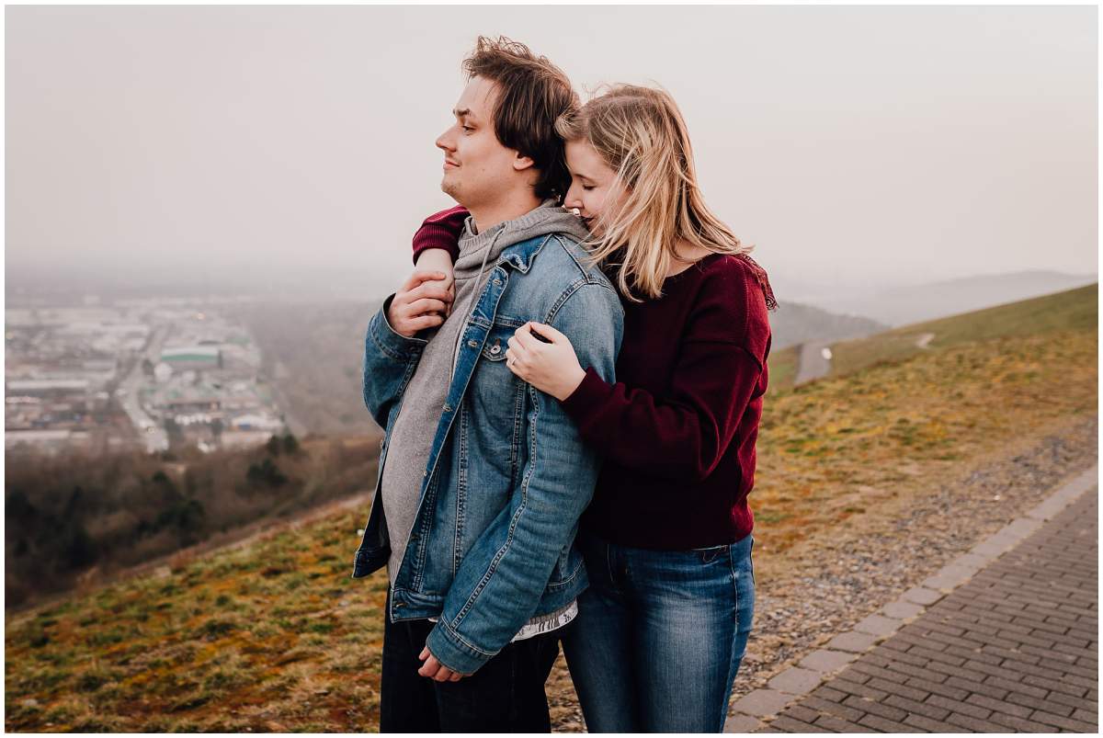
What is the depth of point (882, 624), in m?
5.41
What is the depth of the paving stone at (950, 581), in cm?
628.5
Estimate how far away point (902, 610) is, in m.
5.69
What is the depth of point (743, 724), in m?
4.15
